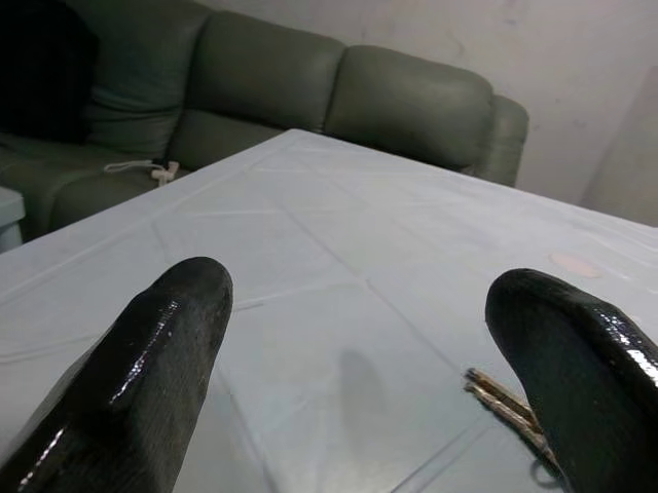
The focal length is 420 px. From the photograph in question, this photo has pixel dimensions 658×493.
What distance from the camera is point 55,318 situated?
0.178 metres

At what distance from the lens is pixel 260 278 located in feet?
0.833

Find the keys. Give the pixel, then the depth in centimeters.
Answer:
(504,394), 20.2 centimeters

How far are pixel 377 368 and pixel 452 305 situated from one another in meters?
0.102

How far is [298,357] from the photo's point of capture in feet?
0.644

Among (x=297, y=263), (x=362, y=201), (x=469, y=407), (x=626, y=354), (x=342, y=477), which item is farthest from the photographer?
(x=362, y=201)

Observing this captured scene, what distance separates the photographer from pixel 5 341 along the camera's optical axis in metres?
0.160

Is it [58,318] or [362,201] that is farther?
[362,201]

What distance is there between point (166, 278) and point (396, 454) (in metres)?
0.120

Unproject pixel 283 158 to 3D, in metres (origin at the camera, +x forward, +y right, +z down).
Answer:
(0.560, -0.069, -0.117)

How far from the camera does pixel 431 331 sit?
24.9 centimetres

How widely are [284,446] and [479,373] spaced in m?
0.112

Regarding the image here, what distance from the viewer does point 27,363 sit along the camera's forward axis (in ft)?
0.506

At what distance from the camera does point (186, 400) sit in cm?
7.6

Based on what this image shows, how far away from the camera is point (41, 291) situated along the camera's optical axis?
19.2 cm

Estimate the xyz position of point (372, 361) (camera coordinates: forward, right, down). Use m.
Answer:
(0.209, 0.019, 0.058)

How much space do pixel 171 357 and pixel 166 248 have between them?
0.678 ft

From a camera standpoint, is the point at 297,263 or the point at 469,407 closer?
the point at 469,407
